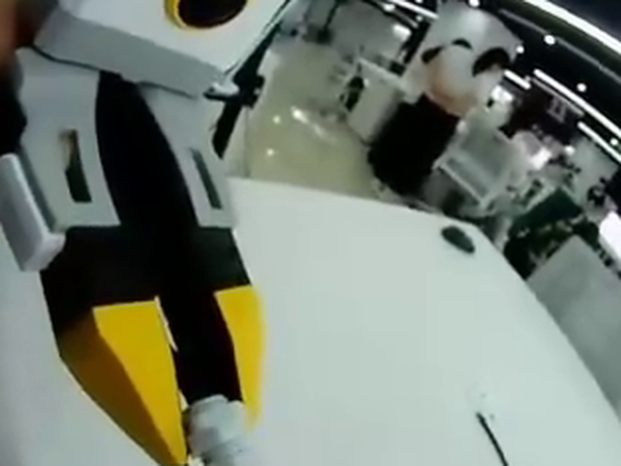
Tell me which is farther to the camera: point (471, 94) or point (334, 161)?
point (334, 161)

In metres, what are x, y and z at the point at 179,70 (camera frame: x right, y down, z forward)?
(-0.044, -0.061, 0.139)

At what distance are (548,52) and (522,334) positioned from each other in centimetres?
574.2

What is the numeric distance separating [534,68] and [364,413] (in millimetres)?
6438

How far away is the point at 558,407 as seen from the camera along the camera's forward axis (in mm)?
658

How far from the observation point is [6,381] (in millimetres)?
253

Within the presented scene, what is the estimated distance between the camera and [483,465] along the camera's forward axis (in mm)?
443

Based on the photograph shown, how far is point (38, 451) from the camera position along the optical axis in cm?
22.6

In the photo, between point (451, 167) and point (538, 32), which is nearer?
point (451, 167)

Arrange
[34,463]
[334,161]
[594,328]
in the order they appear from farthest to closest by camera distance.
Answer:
[334,161]
[594,328]
[34,463]

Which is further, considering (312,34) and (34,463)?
(312,34)

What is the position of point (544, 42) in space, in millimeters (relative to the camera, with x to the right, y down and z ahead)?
(3277, -2726, 4695)

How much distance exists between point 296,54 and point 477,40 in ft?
8.217

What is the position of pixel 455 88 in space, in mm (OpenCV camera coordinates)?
(1023, -1027, 2688)

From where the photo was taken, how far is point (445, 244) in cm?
95.1

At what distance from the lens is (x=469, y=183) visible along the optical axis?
9.562 feet

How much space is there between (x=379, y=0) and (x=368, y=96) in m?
2.221

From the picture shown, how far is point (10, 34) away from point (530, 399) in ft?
2.603

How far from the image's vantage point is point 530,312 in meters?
0.942

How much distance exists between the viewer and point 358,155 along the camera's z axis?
3943 millimetres

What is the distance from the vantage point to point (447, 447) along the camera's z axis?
0.439 meters

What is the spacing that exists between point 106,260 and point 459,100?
9.851 feet

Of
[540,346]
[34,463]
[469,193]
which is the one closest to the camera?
[34,463]
